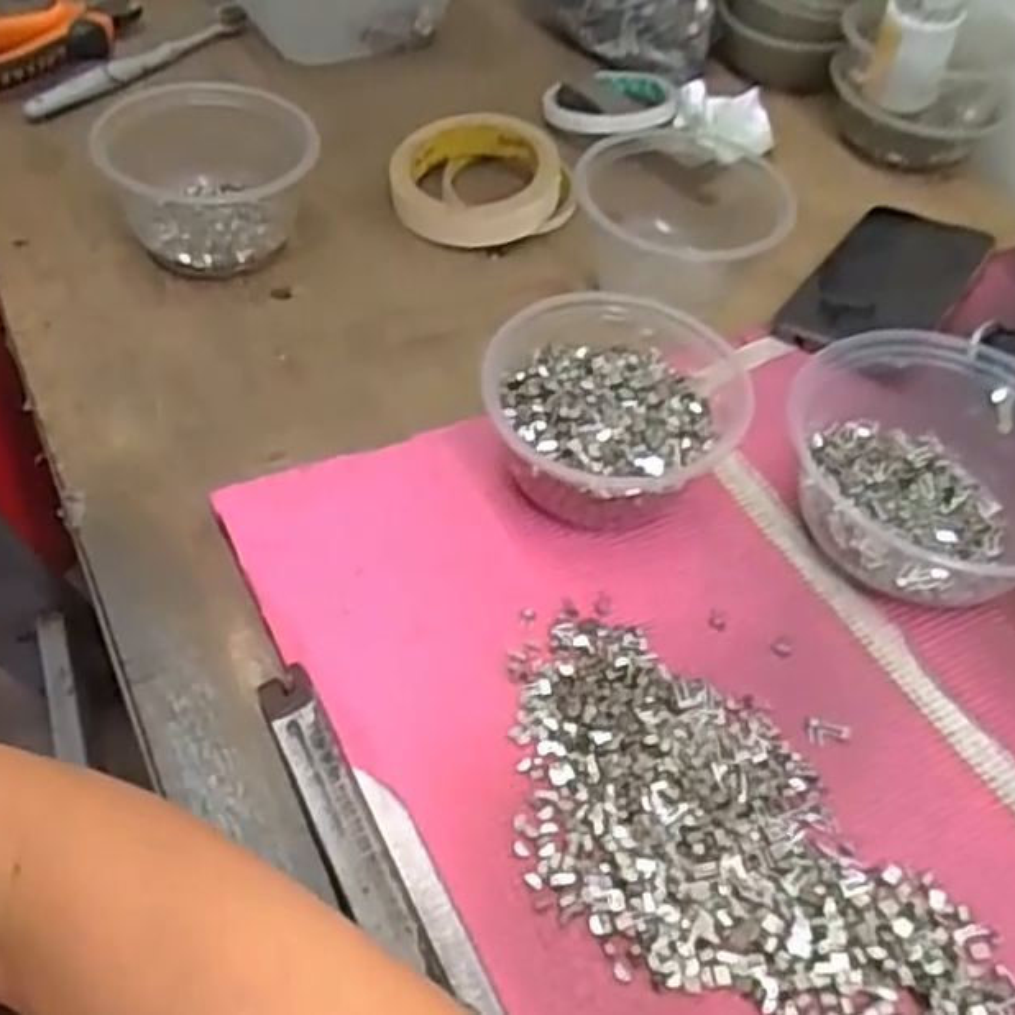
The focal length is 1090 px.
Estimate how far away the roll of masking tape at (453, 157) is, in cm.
64.8
